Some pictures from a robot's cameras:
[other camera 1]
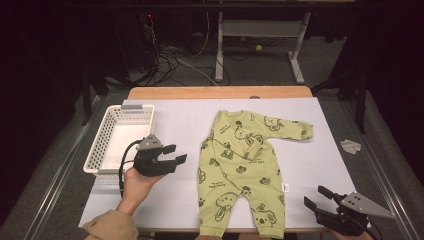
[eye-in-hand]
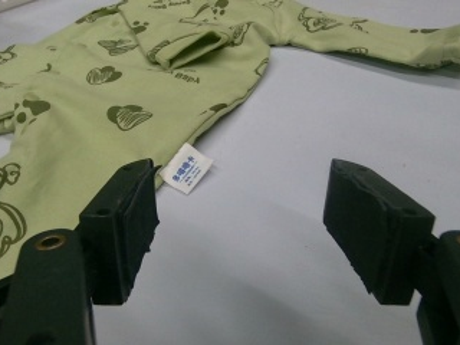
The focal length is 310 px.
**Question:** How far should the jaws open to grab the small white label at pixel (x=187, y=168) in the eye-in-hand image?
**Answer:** Around 0.8 in across.

